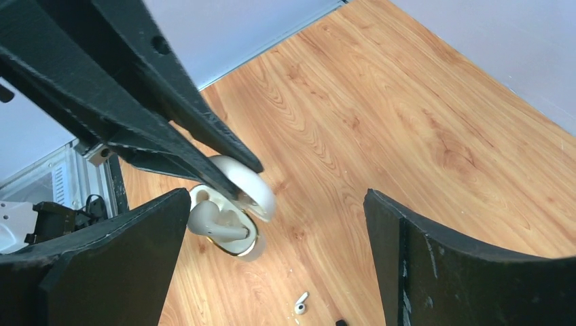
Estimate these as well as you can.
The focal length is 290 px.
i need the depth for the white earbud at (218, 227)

That's 150 millimeters.

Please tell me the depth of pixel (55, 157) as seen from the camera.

702 millimeters or so.

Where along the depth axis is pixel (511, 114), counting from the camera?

Approximately 469 millimeters.

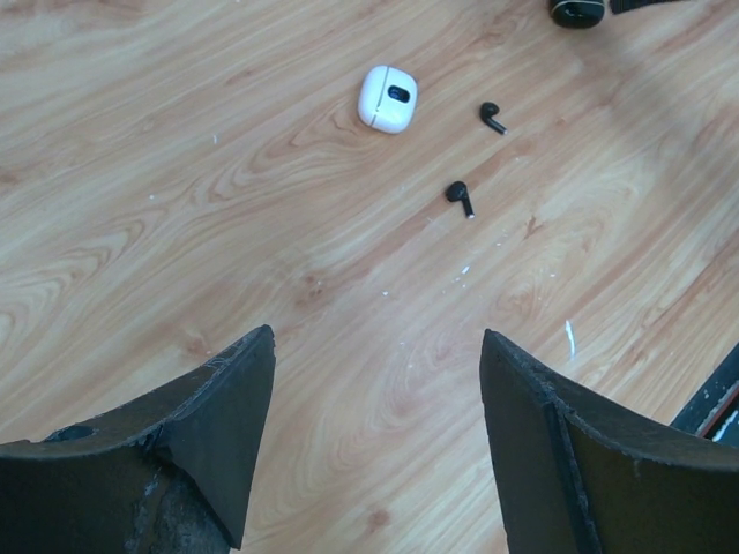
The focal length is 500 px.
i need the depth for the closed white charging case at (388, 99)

That's 395 millimeters.

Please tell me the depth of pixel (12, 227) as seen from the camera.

339 millimeters or so.

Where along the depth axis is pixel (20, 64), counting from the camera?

Approximately 363 millimeters.

